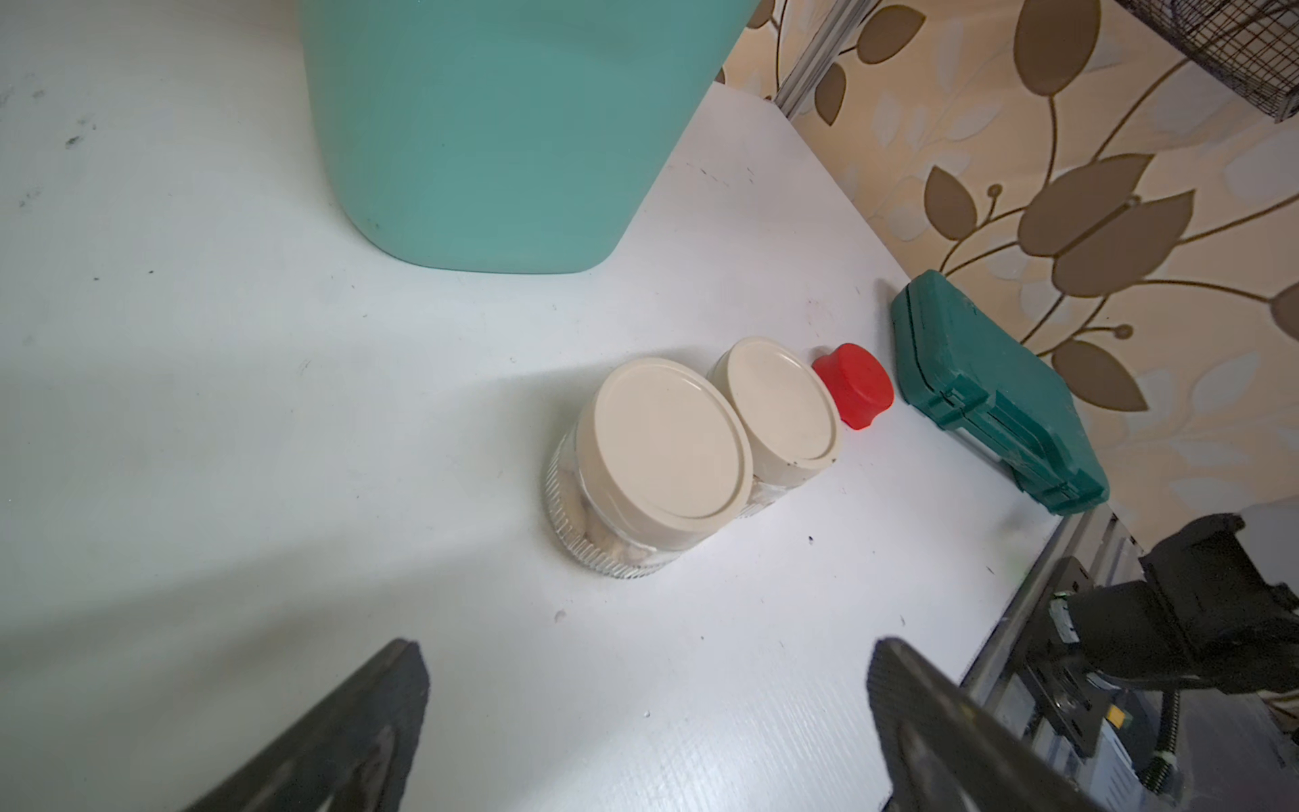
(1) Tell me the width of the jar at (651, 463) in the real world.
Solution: ~0.070m
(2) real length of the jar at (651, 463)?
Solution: ~0.099m
